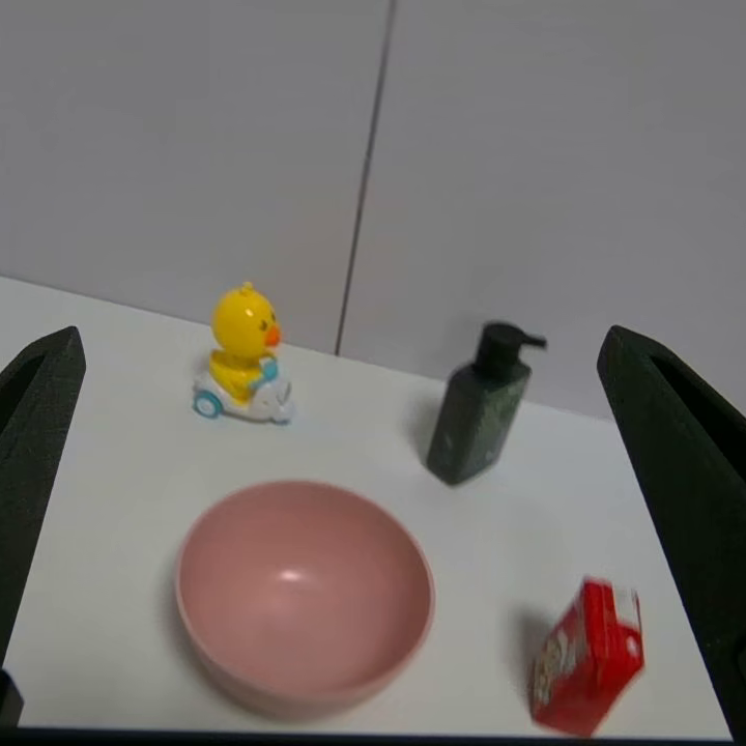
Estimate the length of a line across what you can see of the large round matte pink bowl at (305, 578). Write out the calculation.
Physical span ≈ 14.6 cm
Edges: (251, 487), (359, 702)
Span in pixels = √((359 − 251)² + (702 − 487)²) = 241 px
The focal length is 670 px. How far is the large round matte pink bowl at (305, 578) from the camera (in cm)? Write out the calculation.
Depth = focal length × physical span / span in pixels = 670 × 14.6 / 241 = 40.6 cm
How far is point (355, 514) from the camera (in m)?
0.444
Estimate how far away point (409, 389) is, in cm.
65.9
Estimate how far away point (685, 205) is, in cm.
51.0
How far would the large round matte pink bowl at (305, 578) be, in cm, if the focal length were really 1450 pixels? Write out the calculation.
Depth = focal length × physical span / span in pixels = 1450 × 14.6 / 241 = 87.8 cm
